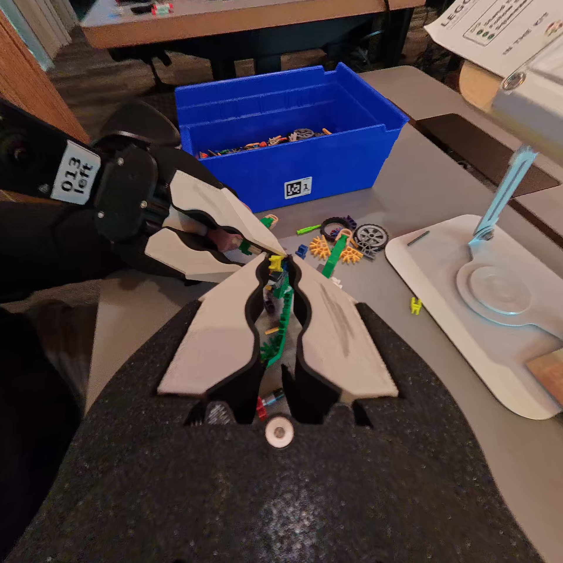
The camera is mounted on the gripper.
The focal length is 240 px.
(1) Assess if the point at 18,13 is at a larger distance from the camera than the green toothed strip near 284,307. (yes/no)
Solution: Yes
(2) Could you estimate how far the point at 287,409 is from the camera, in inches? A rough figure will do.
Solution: 9 inches
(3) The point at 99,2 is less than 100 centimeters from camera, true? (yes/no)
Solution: Yes
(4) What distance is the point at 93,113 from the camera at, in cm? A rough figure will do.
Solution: 215 centimeters
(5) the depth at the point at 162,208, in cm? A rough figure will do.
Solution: 18 centimeters
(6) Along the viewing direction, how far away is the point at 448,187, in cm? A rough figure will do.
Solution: 38 centimeters
